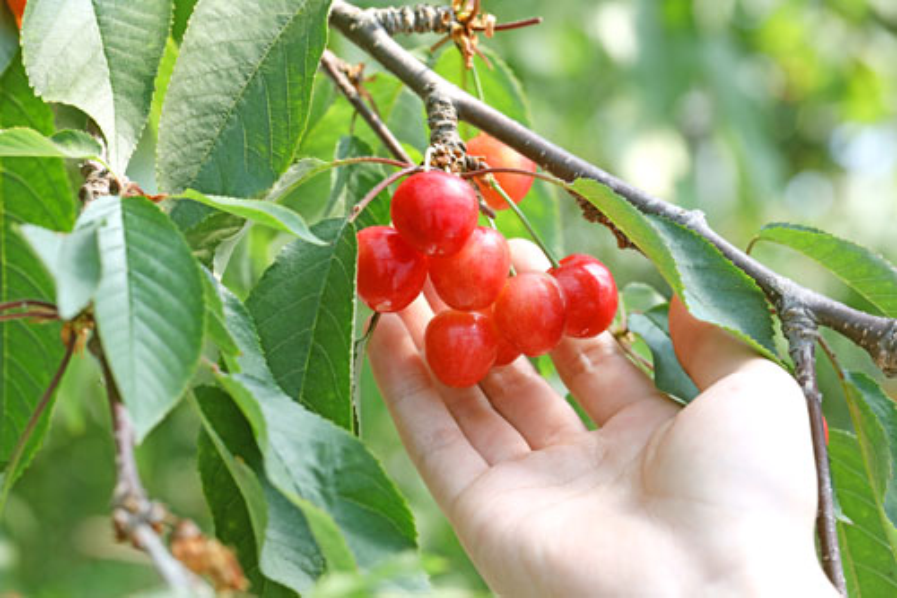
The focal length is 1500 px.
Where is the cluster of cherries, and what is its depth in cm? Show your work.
Location: (476, 279)
Opposite edges: (368, 227), (589, 336)
Size in the image = √((589 - 368)² + (336 - 227)²) = 246 px
True size ≈ 6.6 cm
Depth = focal length × true size / size in the image = 1500 × 6.6 / 246 = 40.2 cm
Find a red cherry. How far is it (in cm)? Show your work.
Location: (435, 212)
Opposite edges: (395, 193), (472, 230)
Size in the image = √((472 - 395)² + (230 - 193)²) = 85 px
True size ≈ 2.2 cm
Depth = focal length × true size / size in the image = 1500 × 2.2 / 85 = 38.8 cm
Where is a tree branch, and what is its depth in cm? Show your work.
Location: (817, 426)
Opposite edges: (792, 304), (845, 595)
Size in the image = √((845 - 792)² + (595 - 304)²) = 296 px
True size ≈ 7.9 cm
Depth = focal length × true size / size in the image = 1500 × 7.9 / 296 = 40.0 cm
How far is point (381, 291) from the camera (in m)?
0.393
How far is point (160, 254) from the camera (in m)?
0.321
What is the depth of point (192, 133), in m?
0.371
